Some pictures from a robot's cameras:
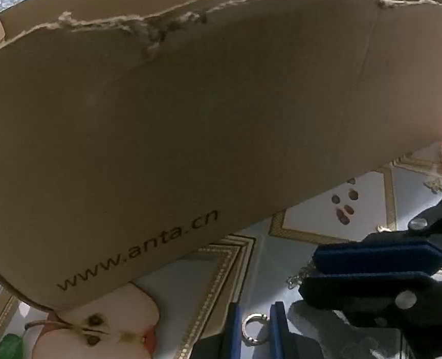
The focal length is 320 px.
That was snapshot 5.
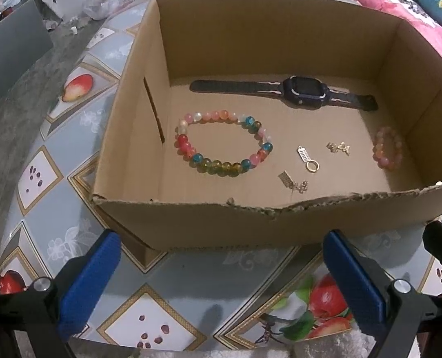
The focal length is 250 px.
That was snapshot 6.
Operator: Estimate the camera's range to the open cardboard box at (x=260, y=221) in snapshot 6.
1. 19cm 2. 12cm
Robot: 2
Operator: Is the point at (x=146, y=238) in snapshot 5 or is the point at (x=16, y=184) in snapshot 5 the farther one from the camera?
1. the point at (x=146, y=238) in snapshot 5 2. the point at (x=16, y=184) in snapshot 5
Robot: 1
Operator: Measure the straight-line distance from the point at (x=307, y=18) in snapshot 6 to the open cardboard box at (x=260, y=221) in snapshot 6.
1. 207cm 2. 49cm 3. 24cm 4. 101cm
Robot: 3
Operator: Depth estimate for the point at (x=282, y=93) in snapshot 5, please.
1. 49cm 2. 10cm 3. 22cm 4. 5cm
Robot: 2
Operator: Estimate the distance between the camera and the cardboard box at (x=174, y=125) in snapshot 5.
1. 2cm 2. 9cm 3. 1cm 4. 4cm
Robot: 2
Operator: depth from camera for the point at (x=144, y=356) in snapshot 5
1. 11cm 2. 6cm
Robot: 1
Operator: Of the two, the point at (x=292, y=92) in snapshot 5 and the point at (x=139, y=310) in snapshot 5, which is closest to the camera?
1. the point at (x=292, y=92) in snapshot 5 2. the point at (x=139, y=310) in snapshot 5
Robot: 1
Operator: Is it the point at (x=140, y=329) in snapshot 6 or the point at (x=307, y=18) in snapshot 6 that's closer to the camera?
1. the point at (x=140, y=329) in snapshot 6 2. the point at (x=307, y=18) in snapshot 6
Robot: 1
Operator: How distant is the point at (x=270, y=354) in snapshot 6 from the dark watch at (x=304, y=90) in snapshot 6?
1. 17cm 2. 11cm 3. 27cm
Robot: 3
